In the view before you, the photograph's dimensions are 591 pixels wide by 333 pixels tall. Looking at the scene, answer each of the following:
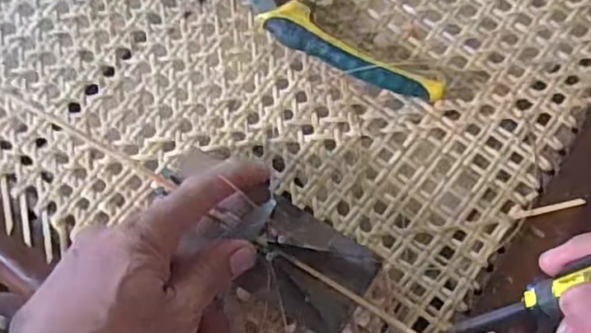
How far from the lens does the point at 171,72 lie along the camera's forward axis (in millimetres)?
404

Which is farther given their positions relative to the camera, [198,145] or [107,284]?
[198,145]

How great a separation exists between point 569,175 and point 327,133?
154mm

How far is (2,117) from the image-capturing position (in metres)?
0.399

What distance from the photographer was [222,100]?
0.399 metres

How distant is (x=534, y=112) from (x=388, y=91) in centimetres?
9.3

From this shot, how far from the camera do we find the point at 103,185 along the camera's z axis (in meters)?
0.389

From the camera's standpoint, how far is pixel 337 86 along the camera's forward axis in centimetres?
39.8

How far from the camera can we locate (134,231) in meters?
0.304

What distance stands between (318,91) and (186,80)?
0.082 m

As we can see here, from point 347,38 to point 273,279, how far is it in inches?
6.32

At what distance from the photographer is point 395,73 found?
1.248 ft

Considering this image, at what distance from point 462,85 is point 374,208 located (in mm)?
97

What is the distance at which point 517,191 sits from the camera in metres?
0.377

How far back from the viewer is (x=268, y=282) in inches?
13.76

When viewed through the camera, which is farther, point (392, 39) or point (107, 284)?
point (392, 39)

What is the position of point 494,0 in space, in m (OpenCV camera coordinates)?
(0.130, -0.107, 0.405)

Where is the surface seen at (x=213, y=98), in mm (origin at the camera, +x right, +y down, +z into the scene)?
(-48, -41, 400)

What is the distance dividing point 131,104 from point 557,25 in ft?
0.899

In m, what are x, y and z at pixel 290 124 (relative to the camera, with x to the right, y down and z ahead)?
(-0.001, -0.025, 0.395)
